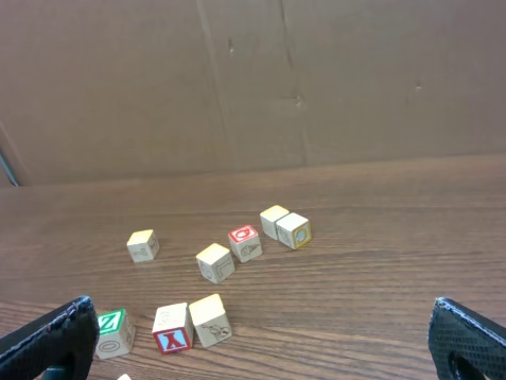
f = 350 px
(1) How far does the hand have to reach forward to get level with the picture cube seen at [215, 261] (millimetres)? Leave out the unit.
Solution: 246
(2) Distance of the red-faced cube seen at [244, 238] from the gripper fingertips (millimetres)? Leave out the unit.
Solution: 322
(3) Sideways move to line up with the picture cube seen at [215, 261], please. Use millimetres. Leave out the unit. Use signs: + is left.
Solution: +52
